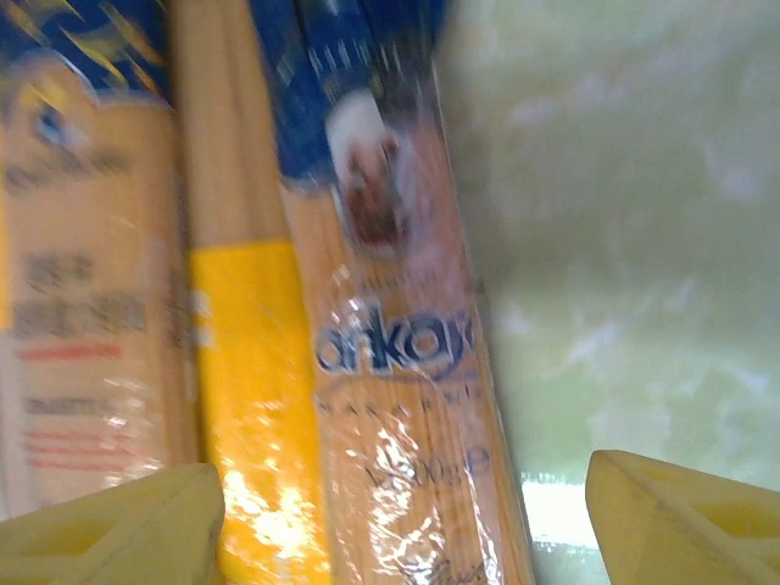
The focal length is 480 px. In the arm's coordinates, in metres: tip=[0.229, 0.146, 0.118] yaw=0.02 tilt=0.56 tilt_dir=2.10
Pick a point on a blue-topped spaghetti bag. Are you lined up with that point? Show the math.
Blue-topped spaghetti bag: at (390, 402)
Going straight down, the gripper lands at: (462, 410)
Gap right in the image: about -0.022 m
Gap up in the image: about 0.004 m
Image right, in the arm's axes = (cos(yaw), sin(yaw)) = (cos(0.02), sin(0.02)) = (1.000, 0.020)
Image up, in the arm's axes = (-sin(yaw), cos(yaw)) = (-0.020, 1.000)
Move = gap right * image right + gap up * image up = -0.022 * (1.000, 0.020) + 0.004 * (-0.020, 1.000) = (-0.022, 0.004) m
Target = tip + move = (0.229, 0.146) + (-0.022, 0.004) = (0.207, 0.150) m
Distance to move = sqrt((-0.022)^2 + 0.004^2) = 0.022 m
Lined up (within 0.02 m)? 0.022 >= 0.02, so no
